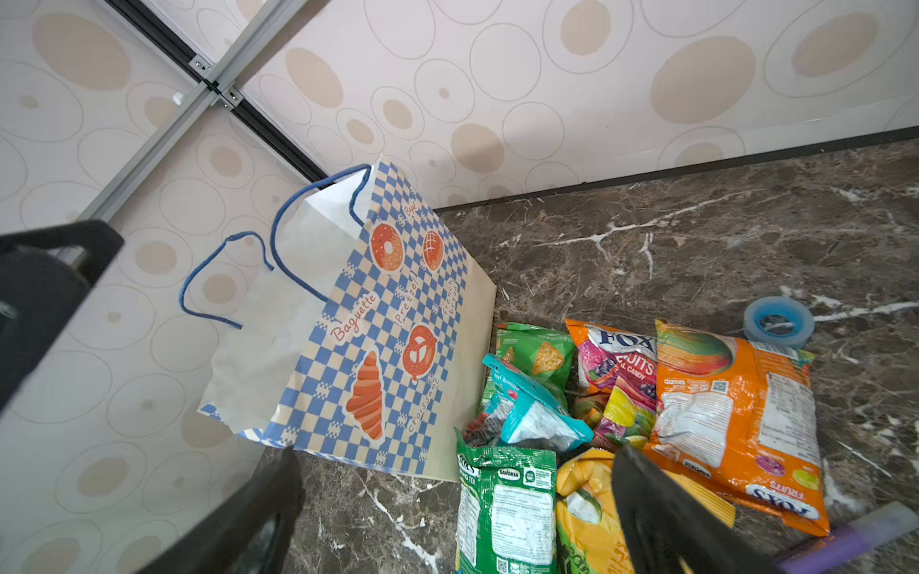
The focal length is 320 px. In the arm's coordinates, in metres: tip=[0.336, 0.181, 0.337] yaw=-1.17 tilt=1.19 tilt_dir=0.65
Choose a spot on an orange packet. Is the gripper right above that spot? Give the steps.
Orange packet: pixel (735, 427)
Going straight down, the gripper lands at: (631, 520)
Error right in the picture ≈ 0.108 m
Error up in the picture ≈ 0.057 m
Picture right, in the arm's axes = (cos(yaw), sin(yaw)) = (cos(-1.17), sin(-1.17)) = (0.390, -0.921)
Picture up, in the arm's axes = (-sin(yaw), cos(yaw)) = (0.921, 0.390)
Move = error right × picture right + error up × picture up = 0.108 × (0.390, -0.921) + 0.057 × (0.921, 0.390) = (0.095, -0.077) m
New position = tip + move = (0.336, 0.181) + (0.095, -0.077) = (0.431, 0.104) m
Distance to move = √(0.095² + (-0.077)²) = 0.122 m
Lined up (within 0.02 m)? 0.122 ≥ 0.02, so no
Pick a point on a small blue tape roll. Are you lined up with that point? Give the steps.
Small blue tape roll: pixel (770, 305)
Going straight down, the gripper lands at: (631, 520)
Error right in the picture ≈ 0.182 m
Error up in the picture ≈ 0.158 m
Picture right, in the arm's axes = (cos(yaw), sin(yaw)) = (cos(-1.17), sin(-1.17)) = (0.390, -0.921)
Picture up, in the arm's axes = (-sin(yaw), cos(yaw)) = (0.921, 0.390)
Move = error right × picture right + error up × picture up = 0.182 × (0.390, -0.921) + 0.158 × (0.921, 0.390) = (0.216, -0.106) m
New position = tip + move = (0.336, 0.181) + (0.216, -0.106) = (0.552, 0.075) m
Distance to move = √(0.216² + (-0.106)²) = 0.241 m
Lined up (within 0.02 m)? 0.241 ≥ 0.02, so no
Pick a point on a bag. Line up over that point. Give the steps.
Bag: pixel (346, 365)
Going straight down, the gripper lands at: (631, 520)
Error right in the picture ≈ -0.152 m
Error up in the picture ≈ 0.094 m
Picture right, in the arm's axes = (cos(yaw), sin(yaw)) = (cos(-1.17), sin(-1.17)) = (0.390, -0.921)
Picture up, in the arm's axes = (-sin(yaw), cos(yaw)) = (0.921, 0.390)
Move = error right × picture right + error up × picture up = -0.152 × (0.390, -0.921) + 0.094 × (0.921, 0.390) = (0.027, 0.177) m
New position = tip + move = (0.336, 0.181) + (0.027, 0.177) = (0.363, 0.358) m
Distance to move = √(0.027² + 0.177²) = 0.179 m
Lined up already (within 0.02 m)? 0.179 ≥ 0.02, so no
